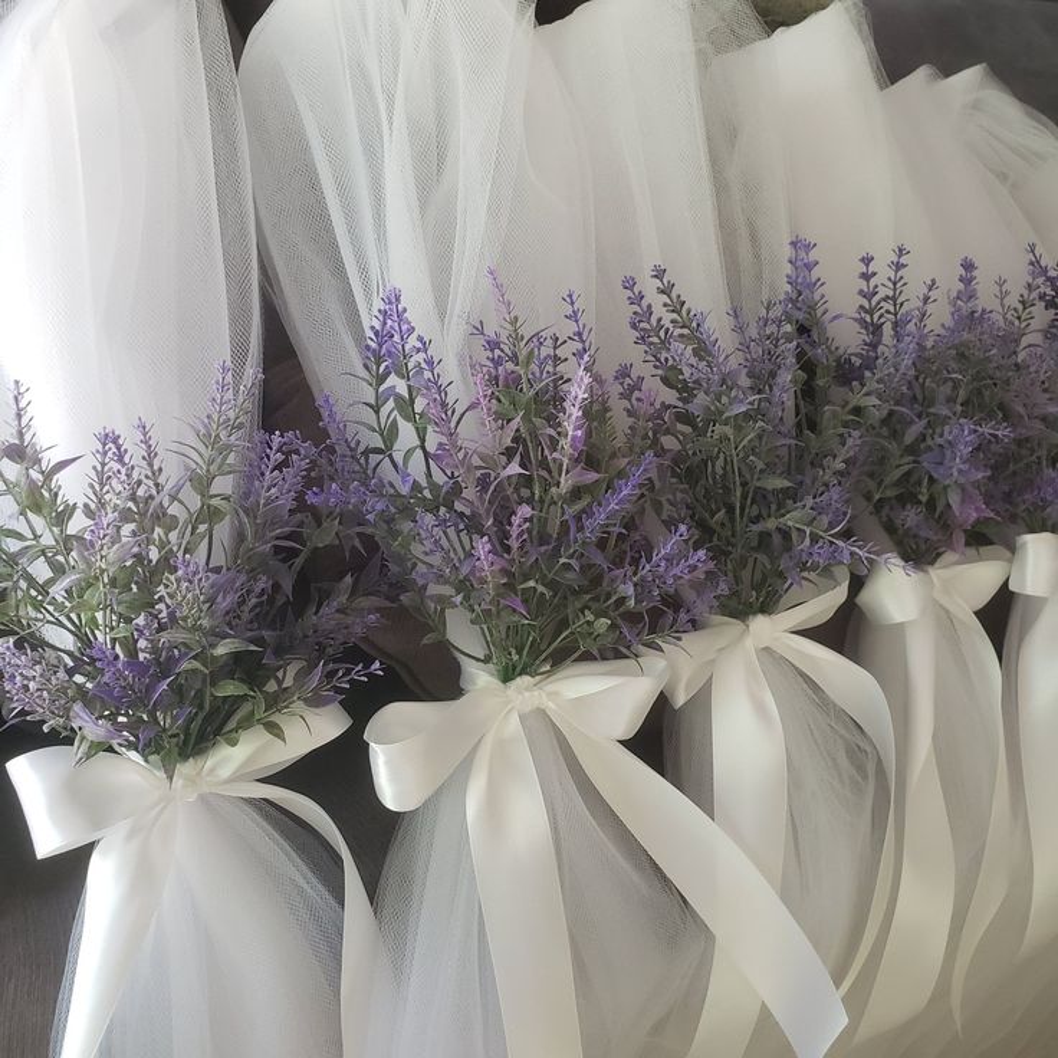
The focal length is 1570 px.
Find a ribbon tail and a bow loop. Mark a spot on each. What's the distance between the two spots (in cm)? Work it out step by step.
Ribbon tail: pixel (912, 828), depth ≈ 124.3 cm
Bow loop: pixel (753, 630), depth ≈ 116.2 cm
Difference in the image plane ≈ 21.2 cm
Depth difference = 124.3 - 116.2 = 8.1 cm
Total distance = √(difference in the image plane² + depth difference²) = √(21.2² + 8.1²) = 22.7 cm
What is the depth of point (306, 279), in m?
1.137
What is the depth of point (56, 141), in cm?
105.0
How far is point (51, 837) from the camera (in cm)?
98.3
